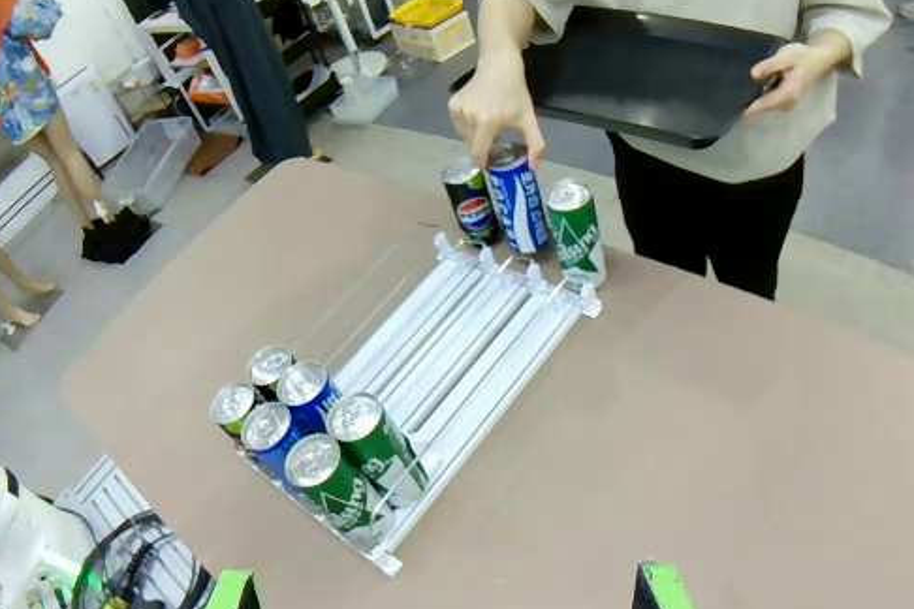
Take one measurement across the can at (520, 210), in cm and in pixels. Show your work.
Physical span ≈ 13.7 cm
Edges: (501, 143), (532, 252)
Span in pixels = √((532 − 501)² + (252 − 143)²) = 113 px
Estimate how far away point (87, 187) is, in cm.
268.9
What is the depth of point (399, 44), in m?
3.26
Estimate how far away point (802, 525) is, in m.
0.55
